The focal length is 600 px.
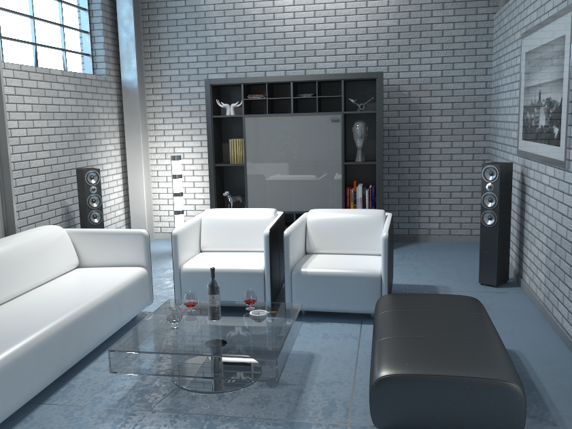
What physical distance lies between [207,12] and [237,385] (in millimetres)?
5050

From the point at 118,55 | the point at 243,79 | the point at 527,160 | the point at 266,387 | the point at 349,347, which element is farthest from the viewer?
the point at 118,55

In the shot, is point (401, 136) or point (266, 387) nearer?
point (266, 387)

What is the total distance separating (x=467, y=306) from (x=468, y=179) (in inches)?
142

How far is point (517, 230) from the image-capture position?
536cm

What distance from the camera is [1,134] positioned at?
15.1 feet

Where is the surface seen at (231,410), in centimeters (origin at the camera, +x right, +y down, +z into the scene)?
(-28, 100, 307)

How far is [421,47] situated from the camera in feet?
22.2

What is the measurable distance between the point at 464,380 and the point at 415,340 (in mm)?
426

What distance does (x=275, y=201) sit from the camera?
6.71 meters

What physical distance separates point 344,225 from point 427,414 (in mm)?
2354

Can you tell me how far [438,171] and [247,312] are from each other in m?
3.96

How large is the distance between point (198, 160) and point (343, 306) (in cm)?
362

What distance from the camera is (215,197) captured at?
6825 millimetres

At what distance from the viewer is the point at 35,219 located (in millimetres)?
5497

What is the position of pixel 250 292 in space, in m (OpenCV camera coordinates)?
(-0.22, 0.48, 3.71)

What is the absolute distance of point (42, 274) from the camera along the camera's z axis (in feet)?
13.6

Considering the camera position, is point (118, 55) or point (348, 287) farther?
point (118, 55)

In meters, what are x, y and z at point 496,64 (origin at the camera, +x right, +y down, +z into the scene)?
(2.22, -1.58, 6.43)

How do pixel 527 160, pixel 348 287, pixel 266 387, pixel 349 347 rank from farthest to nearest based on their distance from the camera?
pixel 527 160 → pixel 348 287 → pixel 349 347 → pixel 266 387

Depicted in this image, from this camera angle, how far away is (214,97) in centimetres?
676

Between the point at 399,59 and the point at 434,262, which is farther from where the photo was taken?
the point at 399,59

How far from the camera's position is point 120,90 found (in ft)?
23.8
